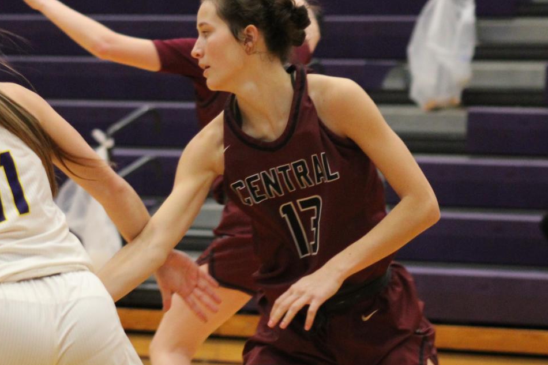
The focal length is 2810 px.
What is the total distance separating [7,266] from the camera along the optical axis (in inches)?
202

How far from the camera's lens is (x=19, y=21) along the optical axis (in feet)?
68.5

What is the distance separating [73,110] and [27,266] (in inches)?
565

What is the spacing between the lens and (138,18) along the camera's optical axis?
19.9 m

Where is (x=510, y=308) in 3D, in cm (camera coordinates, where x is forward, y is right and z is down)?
(1566, 131, 70)

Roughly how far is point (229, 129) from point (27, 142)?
69 centimetres

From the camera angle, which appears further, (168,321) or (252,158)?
(168,321)

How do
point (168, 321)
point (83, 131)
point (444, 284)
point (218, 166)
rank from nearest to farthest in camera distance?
point (218, 166)
point (168, 321)
point (444, 284)
point (83, 131)

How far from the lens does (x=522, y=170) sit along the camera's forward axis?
1717 cm

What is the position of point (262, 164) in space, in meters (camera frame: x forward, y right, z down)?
(5.83, -0.02, -0.04)

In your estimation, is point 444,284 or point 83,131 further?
point 83,131

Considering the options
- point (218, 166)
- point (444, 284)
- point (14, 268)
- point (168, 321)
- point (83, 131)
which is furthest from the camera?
point (83, 131)

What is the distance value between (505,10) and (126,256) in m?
14.0

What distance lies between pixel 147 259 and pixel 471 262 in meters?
11.2

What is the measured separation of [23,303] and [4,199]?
0.79 feet

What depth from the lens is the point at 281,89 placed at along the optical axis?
589cm

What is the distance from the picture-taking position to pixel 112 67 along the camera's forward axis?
65.7 feet

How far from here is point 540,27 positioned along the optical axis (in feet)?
63.1

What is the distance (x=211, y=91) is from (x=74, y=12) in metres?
0.73

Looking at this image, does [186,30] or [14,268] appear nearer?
[14,268]

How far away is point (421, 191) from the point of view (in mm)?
5728

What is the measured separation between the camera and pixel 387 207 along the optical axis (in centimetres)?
1792

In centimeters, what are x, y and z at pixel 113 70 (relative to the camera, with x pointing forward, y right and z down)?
(2005, -114, -80)
